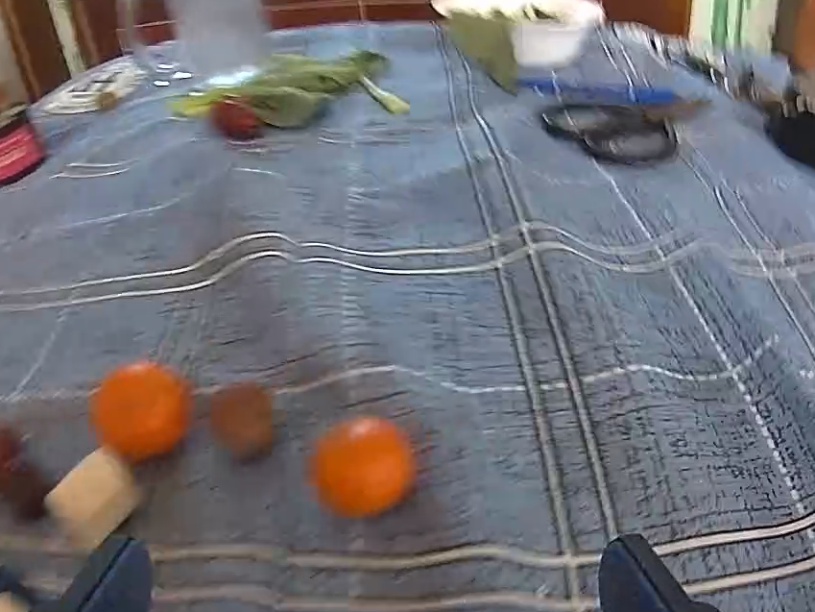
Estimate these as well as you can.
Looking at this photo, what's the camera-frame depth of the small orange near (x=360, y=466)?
Depth: 170 mm.

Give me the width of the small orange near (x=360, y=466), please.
Close to 31 mm.

